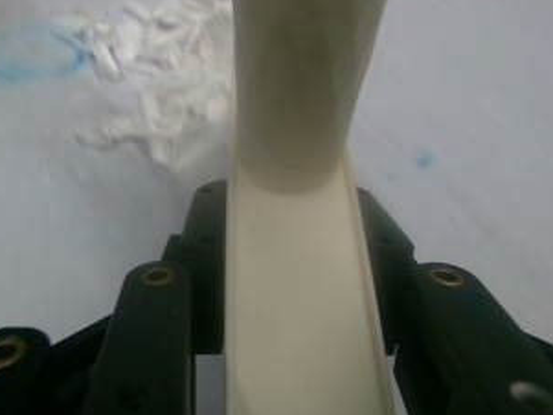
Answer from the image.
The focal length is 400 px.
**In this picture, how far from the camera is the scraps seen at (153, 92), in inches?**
Depth: 7.9 inches.

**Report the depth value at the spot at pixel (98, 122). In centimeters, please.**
That's 18.8 centimeters.

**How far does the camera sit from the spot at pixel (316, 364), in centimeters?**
It's 6.9 centimeters away.

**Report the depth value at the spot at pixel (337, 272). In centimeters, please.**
Maybe 8.0 centimeters.

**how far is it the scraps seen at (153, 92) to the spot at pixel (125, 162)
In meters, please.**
Just about 0.044 meters.

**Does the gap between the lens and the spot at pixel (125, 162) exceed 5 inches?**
yes

